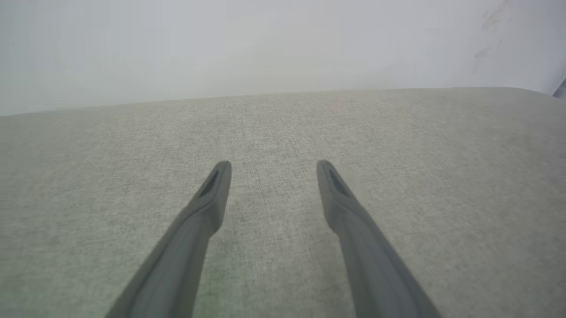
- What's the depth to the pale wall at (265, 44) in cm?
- Looking through the camera, the pale wall at (265, 44) is about 45.1 cm away.
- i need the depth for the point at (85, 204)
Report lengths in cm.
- The camera is separated from the point at (85, 204) by 13.5 cm.
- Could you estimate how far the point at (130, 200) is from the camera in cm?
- The point at (130, 200) sits 13.9 cm from the camera.
